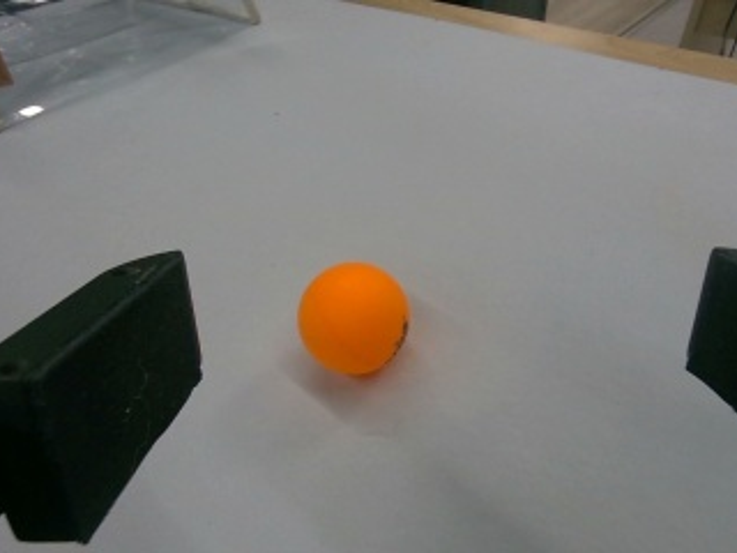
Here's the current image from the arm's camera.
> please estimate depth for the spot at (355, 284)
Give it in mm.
The depth is 173mm.
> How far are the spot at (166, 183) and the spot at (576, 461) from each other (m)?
Approximately 0.256m.
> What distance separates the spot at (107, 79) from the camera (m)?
Approximately 0.417m.
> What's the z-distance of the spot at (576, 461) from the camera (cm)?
Looks like 15.5cm.
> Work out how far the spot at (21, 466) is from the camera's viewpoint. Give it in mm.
It's 59mm away.
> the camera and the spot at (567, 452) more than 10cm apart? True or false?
True.
